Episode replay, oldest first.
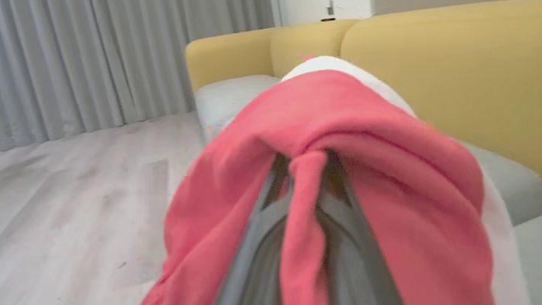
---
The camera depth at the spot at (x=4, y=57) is 3.1 m.
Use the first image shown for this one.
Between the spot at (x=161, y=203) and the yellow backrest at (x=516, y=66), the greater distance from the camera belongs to the spot at (x=161, y=203).
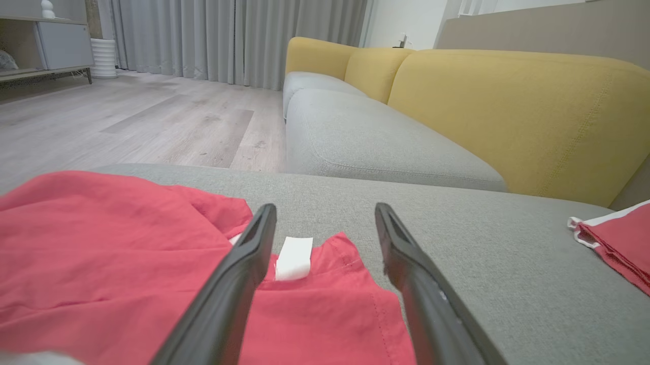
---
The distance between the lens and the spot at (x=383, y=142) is 0.7 m.
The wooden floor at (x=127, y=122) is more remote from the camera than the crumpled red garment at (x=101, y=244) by 1.3 m.
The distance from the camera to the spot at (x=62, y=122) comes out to 1.3 m.
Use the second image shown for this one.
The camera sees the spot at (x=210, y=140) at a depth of 1.4 m.
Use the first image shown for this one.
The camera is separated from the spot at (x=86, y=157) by 2.6 m.
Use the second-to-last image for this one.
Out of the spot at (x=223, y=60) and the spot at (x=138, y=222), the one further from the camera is the spot at (x=223, y=60).
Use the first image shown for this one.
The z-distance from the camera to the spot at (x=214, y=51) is 2.7 m.
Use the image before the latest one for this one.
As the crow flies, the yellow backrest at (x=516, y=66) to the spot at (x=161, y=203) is 1.5 m.
